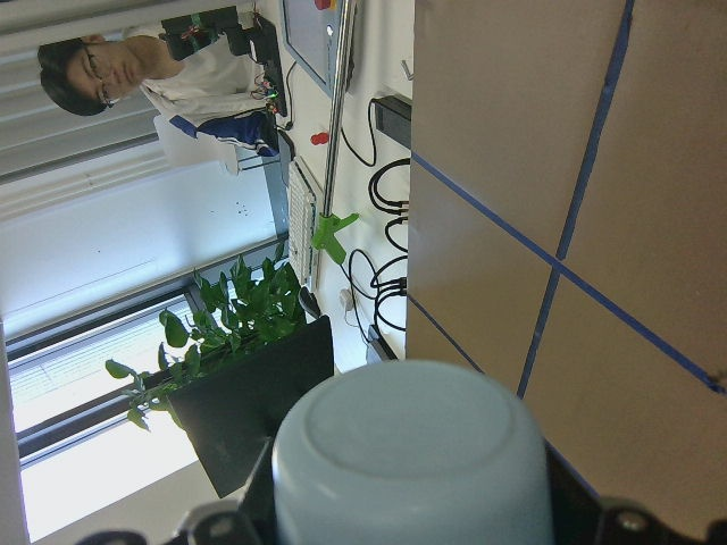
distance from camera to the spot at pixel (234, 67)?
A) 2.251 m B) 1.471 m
B

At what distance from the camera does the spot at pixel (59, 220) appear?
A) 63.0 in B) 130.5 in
B

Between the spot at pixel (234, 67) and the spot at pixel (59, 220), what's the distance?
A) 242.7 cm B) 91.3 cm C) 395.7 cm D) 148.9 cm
A

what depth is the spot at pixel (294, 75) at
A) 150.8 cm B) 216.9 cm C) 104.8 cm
C

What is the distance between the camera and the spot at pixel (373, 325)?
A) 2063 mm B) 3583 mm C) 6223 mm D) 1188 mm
D

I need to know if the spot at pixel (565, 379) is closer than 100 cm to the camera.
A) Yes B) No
A

